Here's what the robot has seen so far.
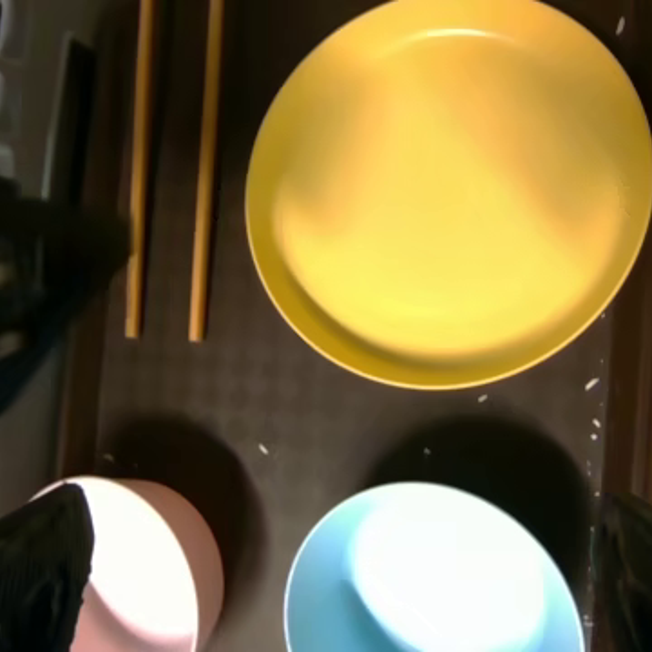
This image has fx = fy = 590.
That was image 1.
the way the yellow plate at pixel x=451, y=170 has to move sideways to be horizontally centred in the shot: left.
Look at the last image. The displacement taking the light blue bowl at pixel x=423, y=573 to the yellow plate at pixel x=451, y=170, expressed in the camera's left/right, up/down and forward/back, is 15 millimeters to the right, 192 millimeters up and 8 millimeters forward.
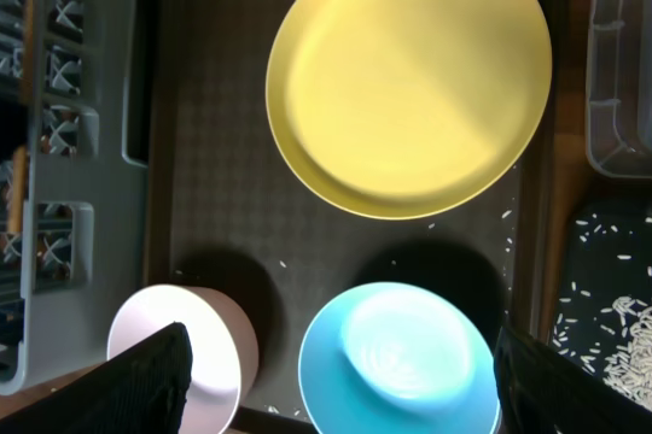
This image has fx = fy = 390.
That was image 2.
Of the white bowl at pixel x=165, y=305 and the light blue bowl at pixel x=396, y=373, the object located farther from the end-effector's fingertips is the white bowl.
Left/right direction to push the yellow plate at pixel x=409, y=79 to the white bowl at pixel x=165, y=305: left.
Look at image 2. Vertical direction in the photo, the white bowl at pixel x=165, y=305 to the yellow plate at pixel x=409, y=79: up.
